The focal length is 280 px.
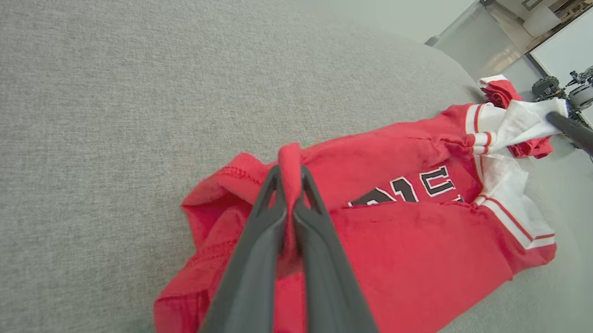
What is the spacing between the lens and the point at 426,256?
0.23 metres

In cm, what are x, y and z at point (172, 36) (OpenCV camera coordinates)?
(-9.6, -10.1, 20.4)

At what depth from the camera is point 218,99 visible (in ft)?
0.64

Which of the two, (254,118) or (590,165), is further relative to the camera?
(590,165)

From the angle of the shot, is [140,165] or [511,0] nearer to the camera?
[140,165]

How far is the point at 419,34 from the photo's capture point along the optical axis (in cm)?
100.8

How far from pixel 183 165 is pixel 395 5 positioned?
3.012ft

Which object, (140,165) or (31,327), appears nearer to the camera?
(31,327)

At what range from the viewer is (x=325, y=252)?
70 millimetres

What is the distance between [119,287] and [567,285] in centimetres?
53.6

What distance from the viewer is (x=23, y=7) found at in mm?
156

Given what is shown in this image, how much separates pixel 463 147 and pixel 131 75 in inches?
11.65

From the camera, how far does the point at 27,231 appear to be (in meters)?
0.11

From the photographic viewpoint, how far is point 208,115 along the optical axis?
18.6cm

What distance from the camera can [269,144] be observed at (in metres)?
0.20

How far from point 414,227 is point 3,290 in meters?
0.26

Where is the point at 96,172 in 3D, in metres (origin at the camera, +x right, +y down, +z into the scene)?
(-0.104, 0.003, 0.137)

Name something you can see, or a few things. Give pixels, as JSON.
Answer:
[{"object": "hem", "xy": [290, 162]}]
